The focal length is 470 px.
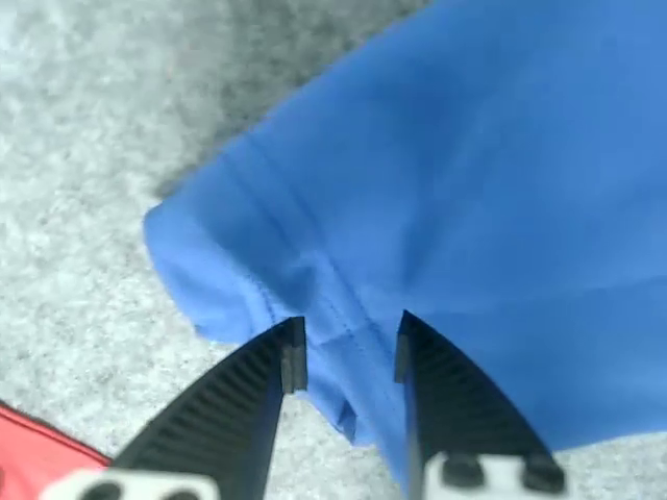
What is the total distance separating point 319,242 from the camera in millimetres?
138

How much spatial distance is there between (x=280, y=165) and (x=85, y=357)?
98 millimetres

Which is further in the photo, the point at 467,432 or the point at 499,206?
the point at 499,206

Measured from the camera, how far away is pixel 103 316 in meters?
0.15

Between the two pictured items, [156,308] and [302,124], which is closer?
[302,124]

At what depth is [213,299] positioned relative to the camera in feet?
0.45

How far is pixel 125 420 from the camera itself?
0.18 m

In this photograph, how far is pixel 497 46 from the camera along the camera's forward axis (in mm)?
115

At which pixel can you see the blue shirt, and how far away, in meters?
(469, 208), 0.135 meters

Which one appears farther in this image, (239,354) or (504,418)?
(239,354)

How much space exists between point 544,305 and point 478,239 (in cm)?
3.0

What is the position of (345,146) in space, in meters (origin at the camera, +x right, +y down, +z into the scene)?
(0.004, -0.028, 0.125)

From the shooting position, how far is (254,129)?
0.408ft

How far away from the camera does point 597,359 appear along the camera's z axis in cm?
15.1

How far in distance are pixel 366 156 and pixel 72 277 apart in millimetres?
97

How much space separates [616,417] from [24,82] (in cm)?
19.9

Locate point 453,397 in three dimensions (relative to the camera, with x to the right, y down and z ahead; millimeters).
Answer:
(25, 30, 96)

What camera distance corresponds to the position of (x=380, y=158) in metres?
0.13
